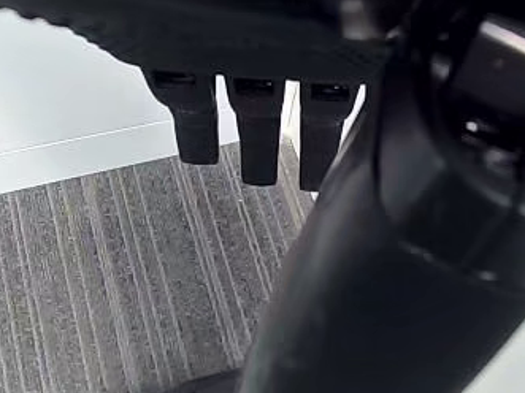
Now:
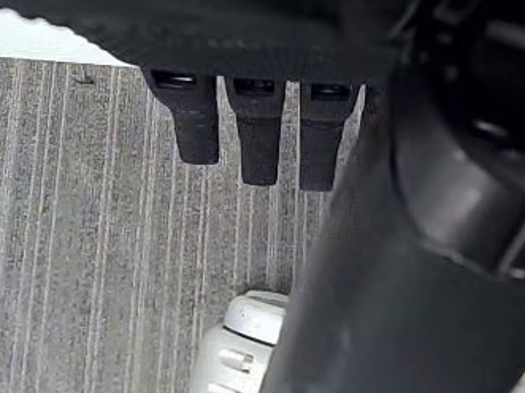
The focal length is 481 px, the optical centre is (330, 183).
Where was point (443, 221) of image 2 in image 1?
moved
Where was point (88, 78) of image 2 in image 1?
out of view
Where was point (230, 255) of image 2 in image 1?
[78, 366]
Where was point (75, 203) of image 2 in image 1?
out of view
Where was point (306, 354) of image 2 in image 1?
on the gripper
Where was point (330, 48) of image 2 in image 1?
on the gripper
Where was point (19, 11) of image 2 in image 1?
on the gripper
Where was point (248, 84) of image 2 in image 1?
on the gripper
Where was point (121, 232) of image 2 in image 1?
out of view
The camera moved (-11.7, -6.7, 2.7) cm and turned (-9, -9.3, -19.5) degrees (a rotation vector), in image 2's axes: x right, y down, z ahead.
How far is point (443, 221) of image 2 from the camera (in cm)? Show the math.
Match in image 1: it moved, so can't triangulate
Depth by eye: about 5.2 cm
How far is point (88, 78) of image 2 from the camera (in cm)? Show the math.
Match in image 1: out of view, so can't triangulate
Depth by eye: about 64.7 cm
